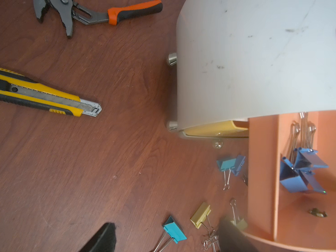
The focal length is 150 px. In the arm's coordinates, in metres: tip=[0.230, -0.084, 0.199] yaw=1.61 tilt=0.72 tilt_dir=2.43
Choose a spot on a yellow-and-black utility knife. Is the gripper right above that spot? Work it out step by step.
Yellow-and-black utility knife: at (25, 92)
Where the gripper would land: (110, 174)
Gap right in the picture: about -0.109 m
Gap up in the picture: about 0.110 m
Picture right, in the arm's axes = (cos(yaw), sin(yaw)) = (cos(1.61), sin(1.61)) = (-0.039, 0.999)
Picture up, in the arm's axes = (-sin(yaw), cos(yaw)) = (-0.999, -0.039)
Move = gap right * picture right + gap up * picture up = -0.109 * (-0.039, 0.999) + 0.110 * (-0.999, -0.039) = (-0.106, -0.113) m
Goal = tip + move = (0.230, -0.084) + (-0.106, -0.113) = (0.124, -0.197) m
Length of the move = sqrt((-0.106)^2 + (-0.113)^2) = 0.155 m
Lined up (within 0.02 m)? 0.155 >= 0.02, so no
